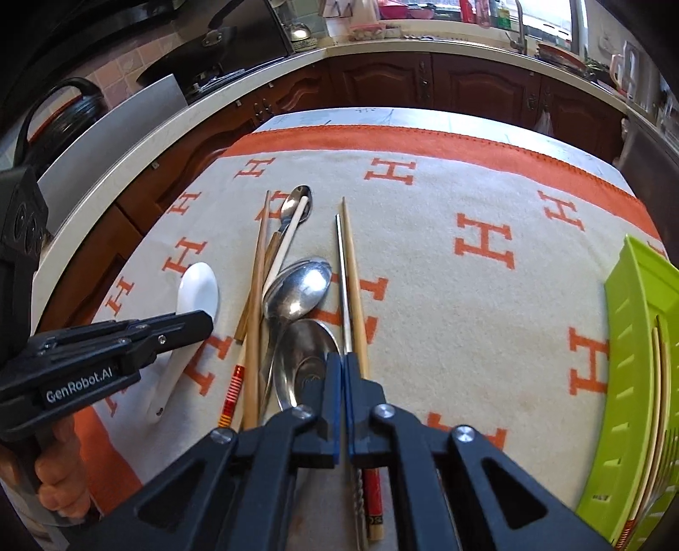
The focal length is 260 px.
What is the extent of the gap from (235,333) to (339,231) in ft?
0.34

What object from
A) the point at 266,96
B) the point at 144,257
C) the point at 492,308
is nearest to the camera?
the point at 492,308

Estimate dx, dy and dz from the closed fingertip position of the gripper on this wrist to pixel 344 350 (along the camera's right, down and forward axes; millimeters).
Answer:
(1, -4, 11)

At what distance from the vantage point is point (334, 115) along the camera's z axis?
0.35 meters

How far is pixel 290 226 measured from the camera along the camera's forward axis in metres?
0.20

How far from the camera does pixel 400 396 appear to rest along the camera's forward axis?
0.404ft

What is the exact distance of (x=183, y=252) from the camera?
224mm

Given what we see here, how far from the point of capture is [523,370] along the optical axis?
114mm

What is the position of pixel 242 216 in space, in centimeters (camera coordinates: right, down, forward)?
(-9.5, -7.3, 23.1)

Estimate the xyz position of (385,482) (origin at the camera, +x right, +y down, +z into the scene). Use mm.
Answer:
(22, 93, 100)

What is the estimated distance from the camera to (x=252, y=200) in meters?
0.24

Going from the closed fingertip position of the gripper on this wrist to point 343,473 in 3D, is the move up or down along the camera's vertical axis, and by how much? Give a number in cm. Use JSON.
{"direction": "down", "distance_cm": 5.4}

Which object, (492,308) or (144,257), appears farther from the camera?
(144,257)

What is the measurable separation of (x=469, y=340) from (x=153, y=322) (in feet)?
0.57

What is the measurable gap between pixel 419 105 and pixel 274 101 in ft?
1.58

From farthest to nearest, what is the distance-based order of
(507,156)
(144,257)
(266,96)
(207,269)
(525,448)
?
1. (266,96)
2. (144,257)
3. (507,156)
4. (207,269)
5. (525,448)

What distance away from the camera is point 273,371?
13.6 cm

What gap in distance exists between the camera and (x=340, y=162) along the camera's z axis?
0.822 ft

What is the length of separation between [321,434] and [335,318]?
0.286ft

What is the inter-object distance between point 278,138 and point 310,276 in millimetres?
278

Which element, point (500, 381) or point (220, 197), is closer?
point (500, 381)

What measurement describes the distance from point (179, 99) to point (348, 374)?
0.55 m

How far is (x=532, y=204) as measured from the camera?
176 millimetres

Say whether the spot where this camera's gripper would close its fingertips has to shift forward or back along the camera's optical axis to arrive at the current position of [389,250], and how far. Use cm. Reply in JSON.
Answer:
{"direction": "forward", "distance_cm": 4.5}

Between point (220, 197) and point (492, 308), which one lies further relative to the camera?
point (220, 197)

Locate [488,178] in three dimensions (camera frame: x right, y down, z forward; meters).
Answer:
(0.141, -0.108, 0.201)

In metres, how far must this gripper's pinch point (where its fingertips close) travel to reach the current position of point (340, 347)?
0.02
